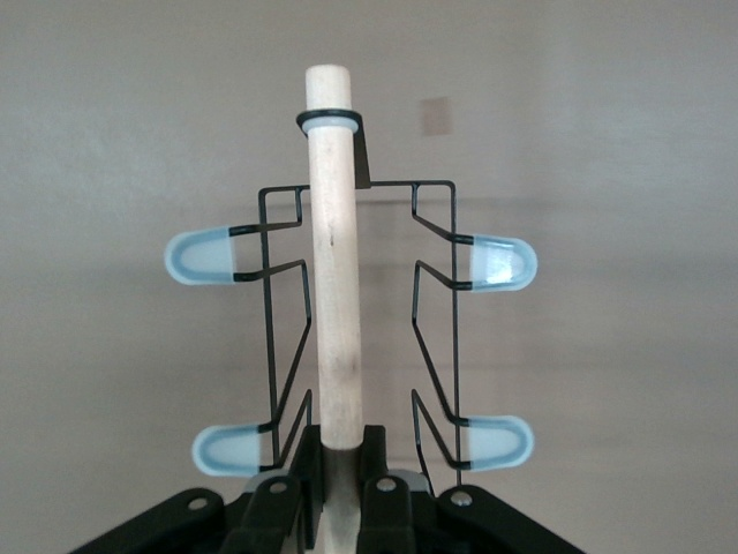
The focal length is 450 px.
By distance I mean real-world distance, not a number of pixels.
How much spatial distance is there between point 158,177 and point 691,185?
0.452 metres

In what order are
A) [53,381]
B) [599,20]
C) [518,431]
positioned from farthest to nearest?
1. [53,381]
2. [599,20]
3. [518,431]

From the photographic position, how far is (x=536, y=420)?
0.404m

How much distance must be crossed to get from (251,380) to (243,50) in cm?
29.0

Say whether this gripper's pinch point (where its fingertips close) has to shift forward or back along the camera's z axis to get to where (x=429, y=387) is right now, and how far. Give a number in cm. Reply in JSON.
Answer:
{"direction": "forward", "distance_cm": 24.2}

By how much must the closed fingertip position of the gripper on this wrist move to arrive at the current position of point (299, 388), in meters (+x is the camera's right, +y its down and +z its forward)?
(-0.058, 0.037, 0.251)

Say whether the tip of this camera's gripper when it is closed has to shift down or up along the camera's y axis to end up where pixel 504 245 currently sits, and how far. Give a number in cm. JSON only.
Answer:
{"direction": "up", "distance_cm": 7.6}

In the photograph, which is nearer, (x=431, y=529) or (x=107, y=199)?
(x=431, y=529)

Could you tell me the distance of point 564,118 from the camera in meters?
0.362

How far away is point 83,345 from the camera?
1.393 ft

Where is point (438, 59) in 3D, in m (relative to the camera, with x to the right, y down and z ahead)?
(0.054, -0.181, 0.361)

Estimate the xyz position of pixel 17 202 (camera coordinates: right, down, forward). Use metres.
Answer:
(-0.326, -0.073, 0.407)

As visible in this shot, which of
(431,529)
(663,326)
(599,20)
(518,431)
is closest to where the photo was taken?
(431,529)

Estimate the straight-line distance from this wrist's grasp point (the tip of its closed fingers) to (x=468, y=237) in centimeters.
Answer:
9.5

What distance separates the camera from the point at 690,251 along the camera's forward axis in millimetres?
371

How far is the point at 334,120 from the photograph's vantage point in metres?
0.131

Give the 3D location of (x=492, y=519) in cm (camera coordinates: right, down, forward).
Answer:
(2.7, 5.4, 10.1)

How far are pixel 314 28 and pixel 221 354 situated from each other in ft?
0.970

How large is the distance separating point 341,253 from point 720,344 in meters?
0.400

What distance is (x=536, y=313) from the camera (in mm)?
388

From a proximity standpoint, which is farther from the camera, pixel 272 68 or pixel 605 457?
pixel 605 457

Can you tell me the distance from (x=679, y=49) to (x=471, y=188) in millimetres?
191

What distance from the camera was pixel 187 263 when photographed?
0.163 metres

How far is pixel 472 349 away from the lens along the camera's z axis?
39.8 cm

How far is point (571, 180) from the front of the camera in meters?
0.369

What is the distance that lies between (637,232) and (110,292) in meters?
0.471

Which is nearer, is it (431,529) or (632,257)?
(431,529)
